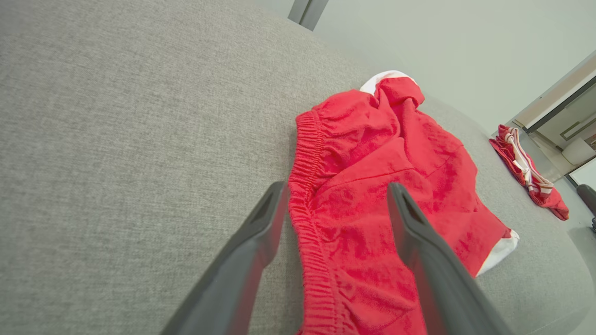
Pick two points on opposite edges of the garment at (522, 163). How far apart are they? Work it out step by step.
Real size ~ 23.2 cm
Endpoints: (498, 127), (559, 218)
Size in the image = sqrt((559 - 498)**2 + (218 - 127)**2) = 110 px
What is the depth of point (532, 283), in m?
0.30
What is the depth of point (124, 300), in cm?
10.3
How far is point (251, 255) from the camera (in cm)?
7.2
